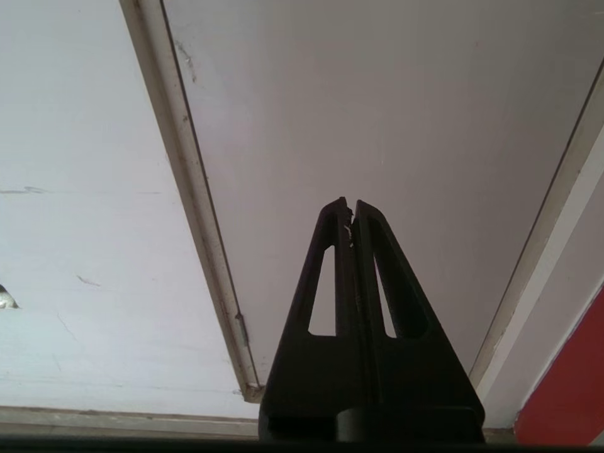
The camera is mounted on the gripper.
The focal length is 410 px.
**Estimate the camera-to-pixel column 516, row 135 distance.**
From where the picture was taken, pixel column 516, row 135 is about 537 mm away.

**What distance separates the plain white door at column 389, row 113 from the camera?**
The camera sees the plain white door at column 389, row 113 at a depth of 533 mm.

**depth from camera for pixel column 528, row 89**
Pixel column 528, row 89 appears at a camera distance of 495 mm.

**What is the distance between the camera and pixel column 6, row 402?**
Relative to the camera, pixel column 6, row 402 sits at a depth of 1199 mm.

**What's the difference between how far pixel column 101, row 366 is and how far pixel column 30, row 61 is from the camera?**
Behind pixel column 30, row 61, at a greater camera distance, sits pixel column 101, row 366, by 491 mm.

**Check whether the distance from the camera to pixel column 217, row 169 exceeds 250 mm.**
yes

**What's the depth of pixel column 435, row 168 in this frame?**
Looking through the camera, pixel column 435, row 168 is about 581 mm away.

